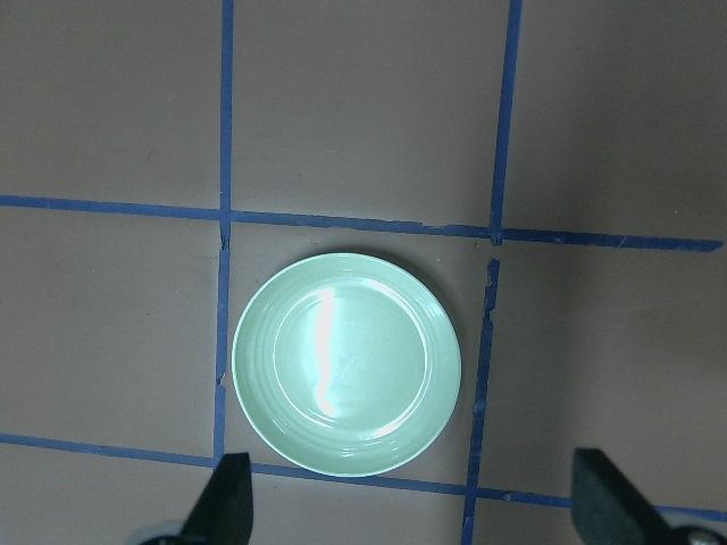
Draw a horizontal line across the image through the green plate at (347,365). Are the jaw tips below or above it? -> below
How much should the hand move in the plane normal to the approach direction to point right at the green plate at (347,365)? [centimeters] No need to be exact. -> 3 left / 6 down
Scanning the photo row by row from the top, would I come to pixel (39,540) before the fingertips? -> no
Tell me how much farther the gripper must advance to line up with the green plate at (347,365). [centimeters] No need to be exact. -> 32
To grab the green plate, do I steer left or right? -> left
